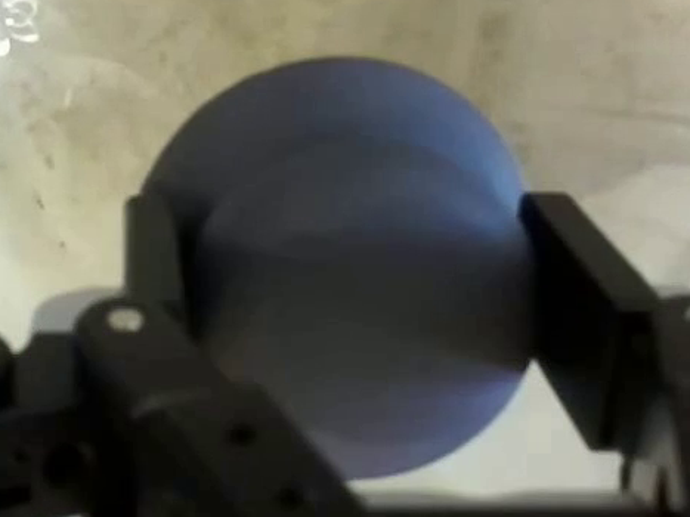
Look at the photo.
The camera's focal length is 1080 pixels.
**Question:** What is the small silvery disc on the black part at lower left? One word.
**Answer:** Screw

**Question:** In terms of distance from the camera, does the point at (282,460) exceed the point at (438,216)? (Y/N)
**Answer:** N

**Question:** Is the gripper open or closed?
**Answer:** Partly open, around a round object

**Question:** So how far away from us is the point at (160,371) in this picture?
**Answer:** It's about 11.4cm away.

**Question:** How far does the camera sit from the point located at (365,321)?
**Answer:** 15.0cm, roughly.

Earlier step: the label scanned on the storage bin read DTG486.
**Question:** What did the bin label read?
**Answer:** The bin label read DTG486.

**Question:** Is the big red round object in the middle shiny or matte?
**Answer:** The big round object in the middle is blue, not red, and looks mostly matte.

